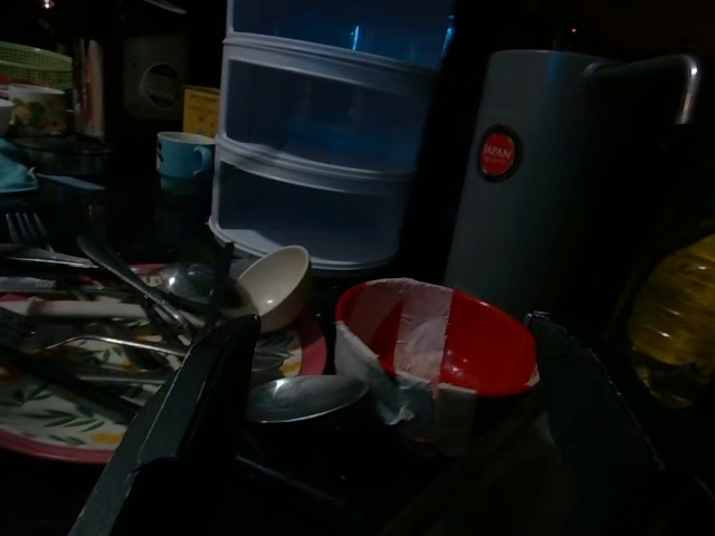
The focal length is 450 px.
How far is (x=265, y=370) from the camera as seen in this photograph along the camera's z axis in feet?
0.891

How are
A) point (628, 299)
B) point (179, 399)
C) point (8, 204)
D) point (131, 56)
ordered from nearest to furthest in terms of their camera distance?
point (179, 399), point (628, 299), point (8, 204), point (131, 56)

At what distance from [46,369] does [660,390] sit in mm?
446

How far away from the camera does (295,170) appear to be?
43.7 centimetres

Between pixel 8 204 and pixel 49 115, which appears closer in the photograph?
pixel 8 204

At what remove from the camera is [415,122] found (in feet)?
1.761

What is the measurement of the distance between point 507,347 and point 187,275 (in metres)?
0.232

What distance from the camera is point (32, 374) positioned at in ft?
0.772

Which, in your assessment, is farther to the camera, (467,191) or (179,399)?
(467,191)

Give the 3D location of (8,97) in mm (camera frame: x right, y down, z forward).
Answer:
(-572, -251, 735)

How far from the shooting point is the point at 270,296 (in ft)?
1.049

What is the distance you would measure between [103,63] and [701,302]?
2.604 ft

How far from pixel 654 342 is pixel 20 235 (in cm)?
58.5

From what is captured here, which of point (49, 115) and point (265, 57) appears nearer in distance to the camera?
point (265, 57)

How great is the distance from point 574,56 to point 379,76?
0.164 meters

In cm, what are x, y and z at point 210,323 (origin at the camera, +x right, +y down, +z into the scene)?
(-9.7, 4.6, 29.4)

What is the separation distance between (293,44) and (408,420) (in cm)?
34.1

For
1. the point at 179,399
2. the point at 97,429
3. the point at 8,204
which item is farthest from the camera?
the point at 8,204

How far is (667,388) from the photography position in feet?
1.224

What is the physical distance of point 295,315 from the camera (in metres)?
0.313

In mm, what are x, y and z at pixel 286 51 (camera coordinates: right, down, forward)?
(-66, -183, 412)

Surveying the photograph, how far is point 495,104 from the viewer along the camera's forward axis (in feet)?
1.290

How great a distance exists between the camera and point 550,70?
356 mm
